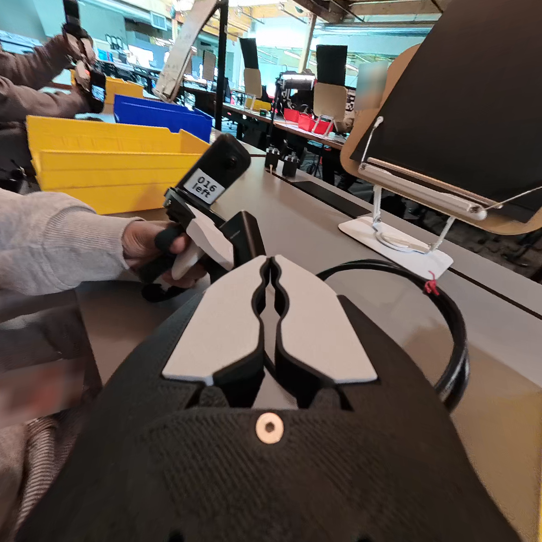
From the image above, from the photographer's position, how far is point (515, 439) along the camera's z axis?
0.726 ft

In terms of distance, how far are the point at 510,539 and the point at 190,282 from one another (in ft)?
0.827

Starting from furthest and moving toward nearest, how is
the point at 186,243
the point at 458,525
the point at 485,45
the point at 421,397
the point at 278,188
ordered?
1. the point at 278,188
2. the point at 485,45
3. the point at 186,243
4. the point at 421,397
5. the point at 458,525

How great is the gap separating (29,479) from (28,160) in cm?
105.6

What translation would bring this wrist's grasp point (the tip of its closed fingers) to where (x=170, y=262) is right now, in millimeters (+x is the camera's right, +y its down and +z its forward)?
(-99, -1, 78)

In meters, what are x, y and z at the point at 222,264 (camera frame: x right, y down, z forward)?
(-0.037, -0.005, 0.174)

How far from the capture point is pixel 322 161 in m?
2.296

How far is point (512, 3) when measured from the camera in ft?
1.119

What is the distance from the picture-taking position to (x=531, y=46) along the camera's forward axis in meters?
0.320

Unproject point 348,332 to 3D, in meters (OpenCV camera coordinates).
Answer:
(0.027, 0.022, 0.080)

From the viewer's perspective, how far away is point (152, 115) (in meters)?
0.713

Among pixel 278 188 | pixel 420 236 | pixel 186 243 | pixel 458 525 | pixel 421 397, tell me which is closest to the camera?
pixel 458 525

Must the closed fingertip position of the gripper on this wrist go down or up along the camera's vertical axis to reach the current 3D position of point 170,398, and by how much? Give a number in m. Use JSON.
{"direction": "down", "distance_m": 0.040}

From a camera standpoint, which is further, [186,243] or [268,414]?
[186,243]

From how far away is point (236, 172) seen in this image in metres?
0.273

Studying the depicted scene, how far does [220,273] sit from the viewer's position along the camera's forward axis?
0.618ft

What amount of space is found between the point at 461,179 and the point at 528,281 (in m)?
0.356

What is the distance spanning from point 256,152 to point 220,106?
0.864 metres

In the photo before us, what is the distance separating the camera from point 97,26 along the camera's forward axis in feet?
14.161

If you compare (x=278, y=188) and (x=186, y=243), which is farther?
(x=278, y=188)

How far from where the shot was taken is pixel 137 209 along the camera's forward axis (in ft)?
1.369

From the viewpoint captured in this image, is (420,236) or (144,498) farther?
(420,236)

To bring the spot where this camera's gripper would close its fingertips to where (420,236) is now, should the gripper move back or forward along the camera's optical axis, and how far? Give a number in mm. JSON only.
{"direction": "forward", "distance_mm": 443}

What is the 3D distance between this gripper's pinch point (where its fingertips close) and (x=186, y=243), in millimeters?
97

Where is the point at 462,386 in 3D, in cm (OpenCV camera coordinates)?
(11.1, 6.7, 13.1)

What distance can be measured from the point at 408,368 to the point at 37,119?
64.2cm

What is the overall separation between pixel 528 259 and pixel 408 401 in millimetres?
3903
